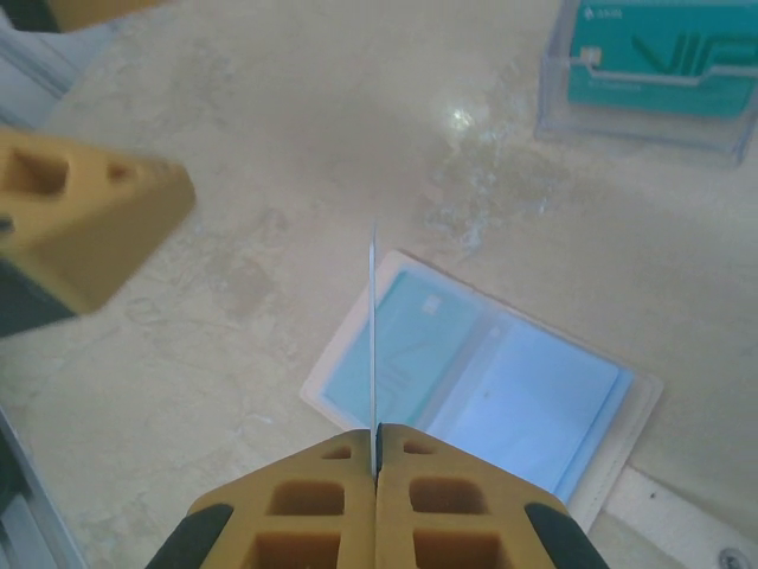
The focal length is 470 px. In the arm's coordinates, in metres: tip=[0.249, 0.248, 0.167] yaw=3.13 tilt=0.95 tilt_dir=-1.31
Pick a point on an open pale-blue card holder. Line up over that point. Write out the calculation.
Open pale-blue card holder: at (474, 379)
Spot straight below the gripper: (494, 478)
Offset right in the picture ~ -0.006 m
Offset up in the picture ~ 0.048 m
Picture right, in the arm's axes = (cos(yaw), sin(yaw)) = (cos(3.13), sin(3.13)) = (-1.000, 0.012)
Picture up, in the arm's axes = (-sin(yaw), cos(yaw)) = (-0.012, -1.000)
Move = offset right * picture right + offset up * picture up = -0.006 * (-1.000, 0.012) + 0.048 * (-0.012, -1.000) = (0.005, -0.048) m
New position = tip + move = (0.249, 0.248) + (0.005, -0.048) = (0.254, 0.200) m
Length of the move = sqrt(0.005**2 + (-0.048)**2) = 0.048 m
Lined up to begin with (within 0.02 m)? 0.048 >= 0.02, so no
